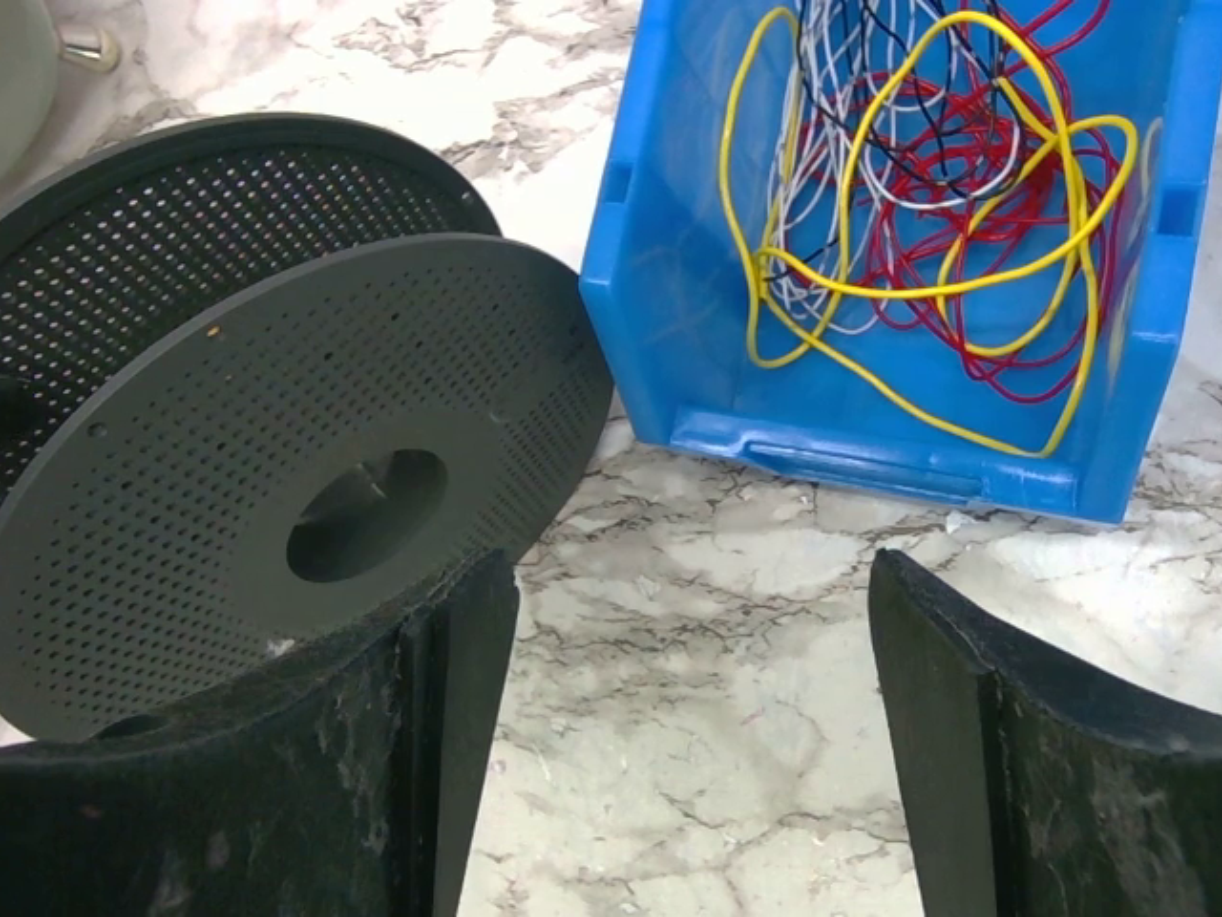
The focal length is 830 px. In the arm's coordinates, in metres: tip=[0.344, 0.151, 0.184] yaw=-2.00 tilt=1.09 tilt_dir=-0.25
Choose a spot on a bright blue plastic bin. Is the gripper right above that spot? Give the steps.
Bright blue plastic bin: at (827, 449)
Where the gripper would land: (856, 594)
Gap right in the picture ≈ 0.003 m
Gap up in the picture ≈ 0.044 m
Picture right, in the arm's axes = (cos(yaw), sin(yaw)) = (cos(-2.00), sin(-2.00)) = (-0.416, -0.909)
Picture up, in the arm's axes = (-sin(yaw), cos(yaw)) = (0.909, -0.416)
Move = gap right × picture right + gap up × picture up = 0.003 × (-0.416, -0.909) + 0.044 × (0.909, -0.416) = (0.039, -0.021) m
New position = tip + move = (0.344, 0.151) + (0.039, -0.021) = (0.383, 0.130) m
Length of the move = √(0.039² + (-0.021)²) = 0.044 m
Lined up (within 0.02 m)? 0.044 ≥ 0.02, so no
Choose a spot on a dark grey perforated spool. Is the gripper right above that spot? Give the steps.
Dark grey perforated spool: at (411, 352)
Where the gripper would land: (856, 594)
Gap right in the picture ≈ -0.092 m
Gap up in the picture ≈ 0.062 m
Picture right, in the arm's axes = (cos(yaw), sin(yaw)) = (cos(-2.00), sin(-2.00)) = (-0.416, -0.909)
Picture up, in the arm's axes = (-sin(yaw), cos(yaw)) = (0.909, -0.416)
Move = gap right × picture right + gap up × picture up = -0.092 × (-0.416, -0.909) + 0.062 × (0.909, -0.416) = (0.095, 0.058) m
New position = tip + move = (0.344, 0.151) + (0.095, 0.058) = (0.439, 0.209) m
Length of the move = √(0.095² + 0.058²) = 0.111 m
Lined up (within 0.02 m)? 0.111 ≥ 0.02, so no
